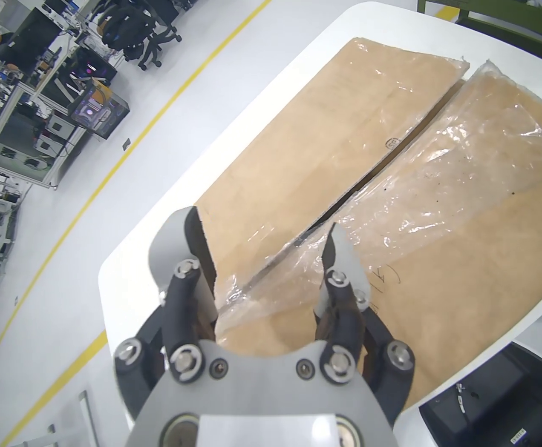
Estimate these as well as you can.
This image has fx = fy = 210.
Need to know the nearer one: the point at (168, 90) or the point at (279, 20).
the point at (279, 20)
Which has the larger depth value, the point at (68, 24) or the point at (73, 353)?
the point at (68, 24)
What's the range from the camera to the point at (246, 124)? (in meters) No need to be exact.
approx. 0.5m
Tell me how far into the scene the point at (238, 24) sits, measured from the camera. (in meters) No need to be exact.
approx. 1.8m
